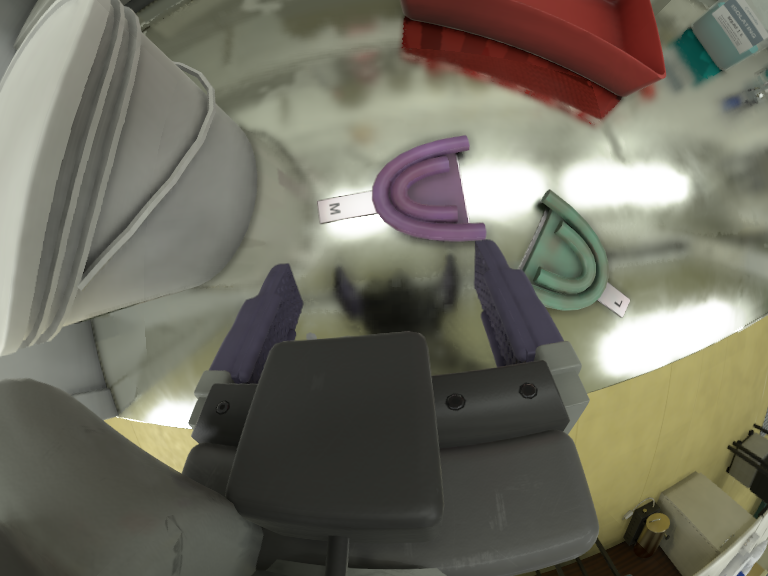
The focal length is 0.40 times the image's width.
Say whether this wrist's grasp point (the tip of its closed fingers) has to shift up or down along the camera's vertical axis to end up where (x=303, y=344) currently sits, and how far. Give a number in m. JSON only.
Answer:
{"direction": "down", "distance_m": 0.018}

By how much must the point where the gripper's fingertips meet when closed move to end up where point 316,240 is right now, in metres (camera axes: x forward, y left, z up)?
(0.060, 0.049, 0.027)

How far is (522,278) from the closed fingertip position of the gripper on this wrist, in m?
0.07

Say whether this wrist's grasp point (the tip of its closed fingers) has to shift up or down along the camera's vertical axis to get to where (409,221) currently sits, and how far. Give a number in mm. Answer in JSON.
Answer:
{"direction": "up", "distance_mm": 36}

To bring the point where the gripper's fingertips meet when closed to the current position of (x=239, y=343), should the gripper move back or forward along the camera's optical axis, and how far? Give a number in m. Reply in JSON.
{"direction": "back", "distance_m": 0.052}

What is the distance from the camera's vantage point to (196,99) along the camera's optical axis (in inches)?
5.10

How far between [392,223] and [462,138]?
0.08m

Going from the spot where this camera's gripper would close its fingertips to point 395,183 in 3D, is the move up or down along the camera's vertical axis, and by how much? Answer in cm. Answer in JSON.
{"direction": "up", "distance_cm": 6.2}

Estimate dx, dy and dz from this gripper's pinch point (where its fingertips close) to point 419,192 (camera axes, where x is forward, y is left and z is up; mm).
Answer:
(43, -25, 58)

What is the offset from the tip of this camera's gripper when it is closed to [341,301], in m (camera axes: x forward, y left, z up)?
(0.063, 0.030, -0.017)

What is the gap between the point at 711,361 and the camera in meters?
0.97

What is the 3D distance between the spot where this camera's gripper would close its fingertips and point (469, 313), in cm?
8.7

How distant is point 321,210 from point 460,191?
99mm

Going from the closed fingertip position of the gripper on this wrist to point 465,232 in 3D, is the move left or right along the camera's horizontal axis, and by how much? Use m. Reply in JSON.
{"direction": "right", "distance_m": 0.054}

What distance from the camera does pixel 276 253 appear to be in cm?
22.2

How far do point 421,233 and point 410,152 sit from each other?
0.185 feet

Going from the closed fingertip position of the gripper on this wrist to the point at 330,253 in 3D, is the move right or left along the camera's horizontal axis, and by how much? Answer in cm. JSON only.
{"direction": "left", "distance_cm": 3.8}

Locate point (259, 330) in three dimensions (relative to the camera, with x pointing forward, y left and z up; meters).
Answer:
(0.113, 0.049, -0.017)

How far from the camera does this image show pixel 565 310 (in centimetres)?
20.7

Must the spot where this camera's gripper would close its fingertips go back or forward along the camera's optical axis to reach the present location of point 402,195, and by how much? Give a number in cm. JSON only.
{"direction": "forward", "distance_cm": 3.7}
